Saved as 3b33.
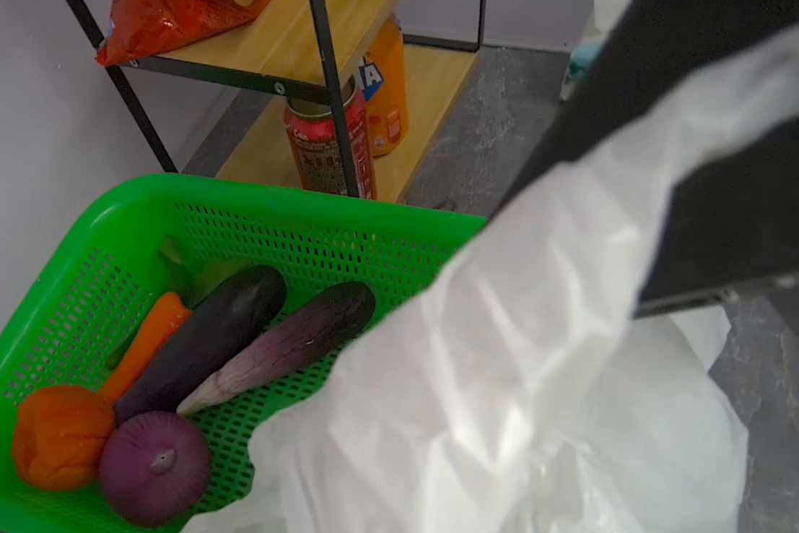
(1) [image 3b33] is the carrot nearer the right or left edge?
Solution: Left
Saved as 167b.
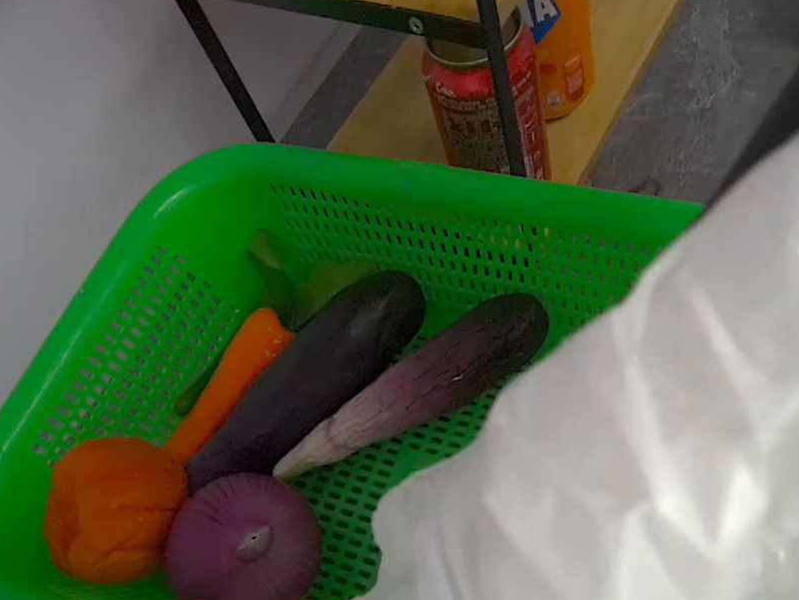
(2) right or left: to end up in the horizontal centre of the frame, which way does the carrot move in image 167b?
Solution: Right
